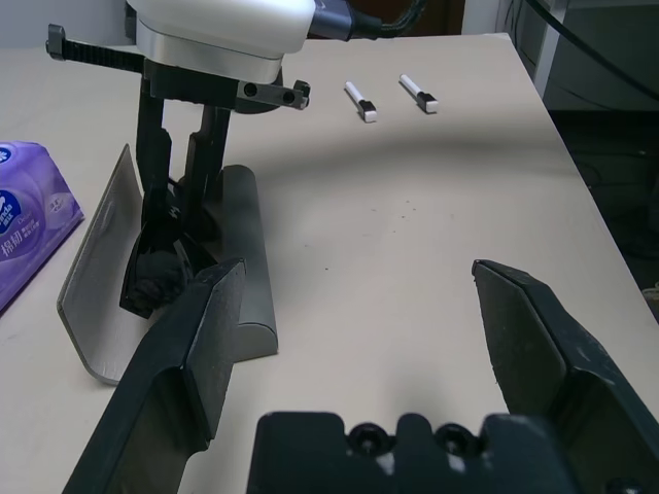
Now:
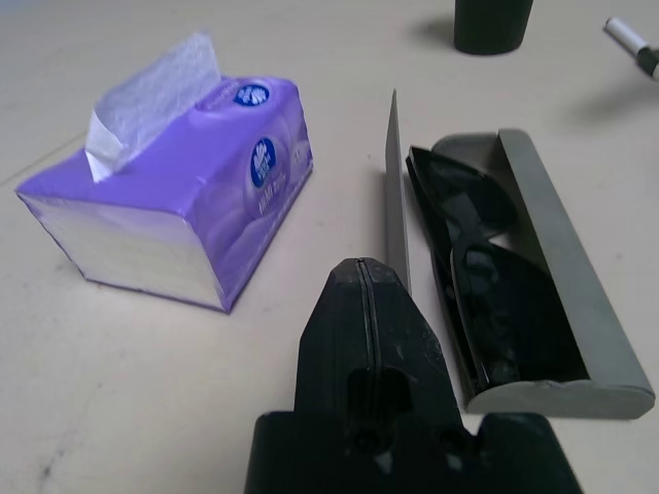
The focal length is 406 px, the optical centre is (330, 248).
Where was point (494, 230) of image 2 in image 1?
[206, 239]
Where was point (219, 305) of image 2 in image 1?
out of view
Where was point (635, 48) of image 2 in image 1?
[357, 101]
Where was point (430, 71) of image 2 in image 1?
hidden
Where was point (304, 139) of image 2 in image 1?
[63, 191]
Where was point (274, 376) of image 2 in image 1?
[7, 389]
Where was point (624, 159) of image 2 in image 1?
[330, 178]
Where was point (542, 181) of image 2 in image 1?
[246, 199]
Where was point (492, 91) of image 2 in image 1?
[251, 139]
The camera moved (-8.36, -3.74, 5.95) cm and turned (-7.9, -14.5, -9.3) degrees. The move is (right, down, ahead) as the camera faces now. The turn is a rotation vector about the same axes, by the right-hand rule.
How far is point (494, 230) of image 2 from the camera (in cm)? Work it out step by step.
In image 1: (206, 239)
Lens distortion: small
Without the rotation = (206, 239) rotated by (7.9, 14.5, 9.3) degrees = (319, 173)
Shift in x = 319 − 494 = -175 px
Pixels from centre = 319 − 330 = -11 px
Depth = (focal length × move right − pixels from centre × move ahead) ÷ shift = (406 × (-8.36) − (-11) × 5.95) ÷ (-175) = (-3394.16 − (-65.45)) ÷ (-175) = -3328.71 ÷ (-175) = 19.0 cm
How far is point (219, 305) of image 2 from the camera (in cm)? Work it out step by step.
In image 1: out of view, so can't triangulate
Depth by eye ≈ 19.5 cm
